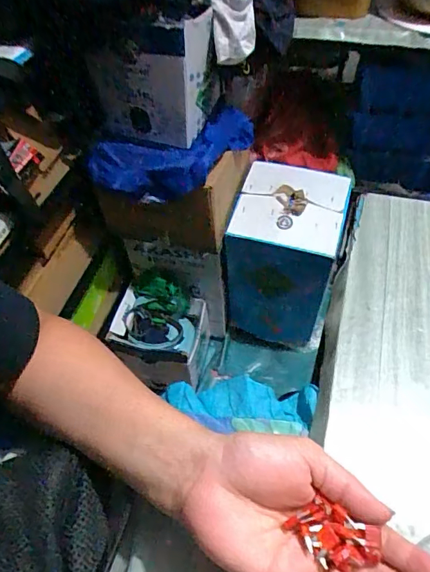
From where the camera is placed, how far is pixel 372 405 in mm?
395

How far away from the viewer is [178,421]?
0.996ft

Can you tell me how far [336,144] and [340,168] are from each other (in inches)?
2.33

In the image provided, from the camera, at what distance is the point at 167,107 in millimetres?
833

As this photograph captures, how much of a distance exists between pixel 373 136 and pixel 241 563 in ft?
3.46

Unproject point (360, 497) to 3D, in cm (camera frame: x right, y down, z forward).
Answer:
(8.4, 12.2, 26.1)

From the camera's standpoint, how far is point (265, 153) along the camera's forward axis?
44.58 inches

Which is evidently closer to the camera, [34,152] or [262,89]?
[34,152]

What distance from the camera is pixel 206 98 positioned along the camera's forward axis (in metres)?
0.85

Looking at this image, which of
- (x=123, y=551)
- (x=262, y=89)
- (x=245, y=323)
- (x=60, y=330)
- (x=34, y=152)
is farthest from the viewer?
(x=245, y=323)

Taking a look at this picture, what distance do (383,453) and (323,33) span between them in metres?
0.77

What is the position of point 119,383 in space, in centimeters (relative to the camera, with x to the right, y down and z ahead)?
(-7.2, 7.3, 34.2)

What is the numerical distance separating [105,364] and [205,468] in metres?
0.14

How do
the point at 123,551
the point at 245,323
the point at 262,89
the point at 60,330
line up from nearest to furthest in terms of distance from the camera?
the point at 123,551 < the point at 60,330 < the point at 262,89 < the point at 245,323

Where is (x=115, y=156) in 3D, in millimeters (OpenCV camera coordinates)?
(-191, -249, 873)

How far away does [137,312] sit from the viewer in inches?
47.07

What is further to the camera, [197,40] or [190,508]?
[197,40]

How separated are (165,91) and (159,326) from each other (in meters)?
0.60

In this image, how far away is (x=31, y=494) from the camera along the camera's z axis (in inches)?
13.14

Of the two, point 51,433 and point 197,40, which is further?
point 197,40

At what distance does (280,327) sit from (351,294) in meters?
0.82

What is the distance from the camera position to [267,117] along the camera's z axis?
112.9 cm

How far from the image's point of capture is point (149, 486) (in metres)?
0.28
